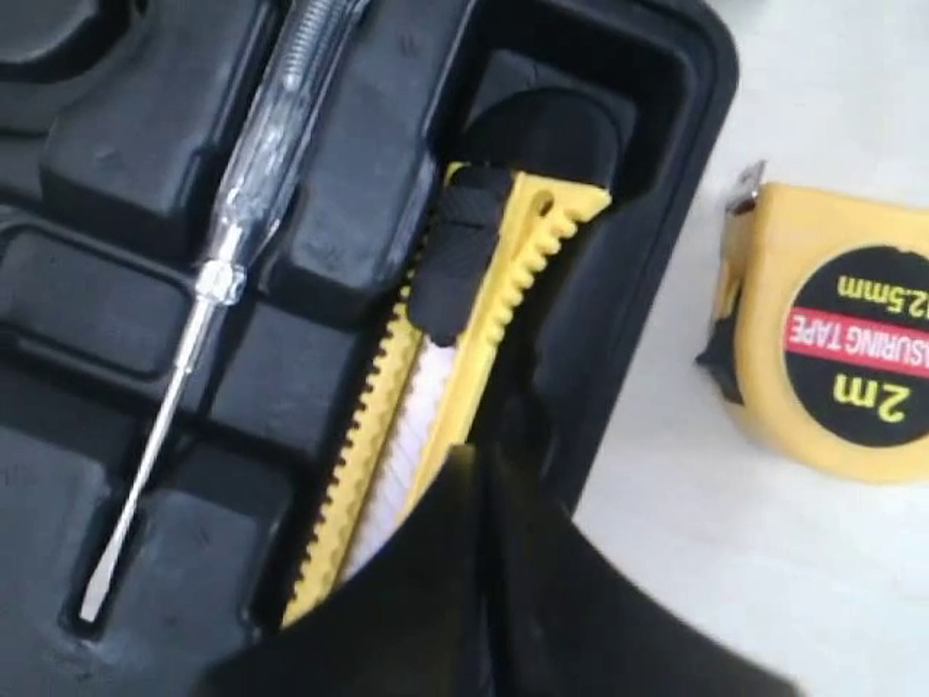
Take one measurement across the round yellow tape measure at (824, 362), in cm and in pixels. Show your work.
Real size ~ 5.4 cm
Edges: (805, 462), (856, 199)
Apparent size = sqrt((856 - 805)**2 + (462 - 199)**2) = 268 px
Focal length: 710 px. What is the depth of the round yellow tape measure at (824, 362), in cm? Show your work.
Distance from the camera = focal length * real size / apparent size = 710 * 5.4 / 268 = 14.3 cm
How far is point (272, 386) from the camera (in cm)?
15.6
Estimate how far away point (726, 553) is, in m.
0.168
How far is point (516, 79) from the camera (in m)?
0.158
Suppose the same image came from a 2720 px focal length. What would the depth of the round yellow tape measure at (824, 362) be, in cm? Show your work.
Distance from the camera = focal length * real size / apparent size = 2720 * 5.4 / 268 = 54.8 cm
